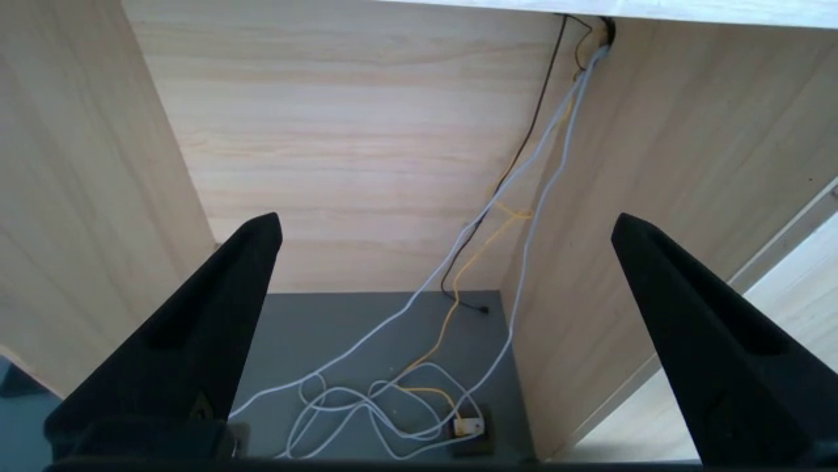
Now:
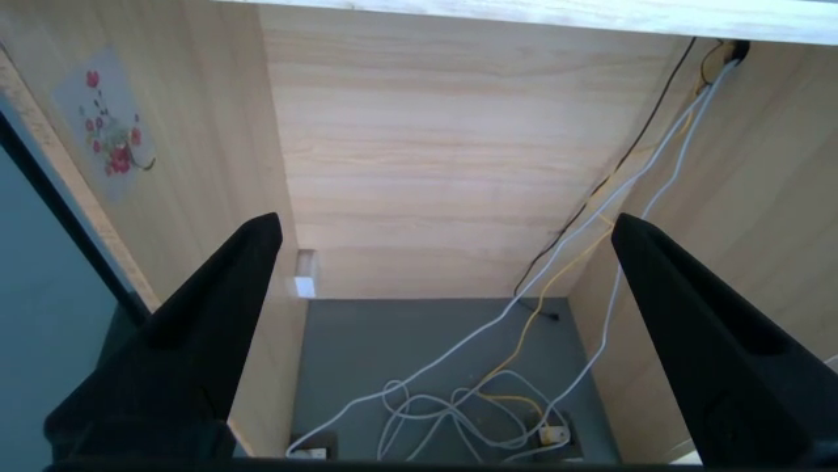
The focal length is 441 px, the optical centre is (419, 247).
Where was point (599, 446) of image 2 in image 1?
[514, 436]
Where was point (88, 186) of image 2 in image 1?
out of view
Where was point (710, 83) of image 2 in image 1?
[584, 68]
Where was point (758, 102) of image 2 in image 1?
[621, 86]
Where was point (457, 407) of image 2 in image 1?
[373, 399]
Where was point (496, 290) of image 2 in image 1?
[421, 283]
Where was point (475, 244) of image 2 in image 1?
[393, 236]
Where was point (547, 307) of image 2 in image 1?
[477, 300]
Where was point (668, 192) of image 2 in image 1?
[564, 180]
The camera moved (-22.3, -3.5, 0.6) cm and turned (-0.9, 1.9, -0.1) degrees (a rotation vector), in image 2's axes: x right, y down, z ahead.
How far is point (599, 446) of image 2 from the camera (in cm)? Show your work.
In image 1: (514, 436)
Lens distortion: small
Without the rotation = (514, 436) rotated by (0.9, -1.9, 0.1) degrees = (498, 427)
Shift in x = 498 - 599 = -101 px
Pixels from centre = 498 - 419 = 79 px
Depth = (focal length * move right - pixels from centre * move ahead) / shift = (441 * (-22.3) - 79 * 0.6) / (-101) = (-9834.3 - 47.4) / (-101) = -9881.7 / (-101) = 97.8 cm
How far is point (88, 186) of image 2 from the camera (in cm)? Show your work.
In image 1: out of view, so can't triangulate
Depth by eye ~ 24.4 cm
